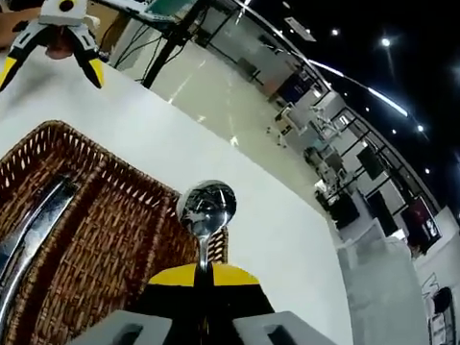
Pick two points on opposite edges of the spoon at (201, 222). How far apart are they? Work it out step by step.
Real size ≈ 3.2 cm
Edges: (176, 210), (218, 230)
Size in the image = √((218 − 176)² + (230 − 210)²) = 47 px
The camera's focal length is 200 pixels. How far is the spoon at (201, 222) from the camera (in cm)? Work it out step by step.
Distance = focal length × real size ÷ size in the image = 200 × 3.2 ÷ 47 = 13.6 cm
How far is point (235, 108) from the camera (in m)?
3.604
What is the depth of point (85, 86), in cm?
32.3
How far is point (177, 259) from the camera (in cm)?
21.7
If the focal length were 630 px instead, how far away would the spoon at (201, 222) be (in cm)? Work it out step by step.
Distance = focal length × real size ÷ size in the image = 630 × 3.2 ÷ 47 = 42.9 cm
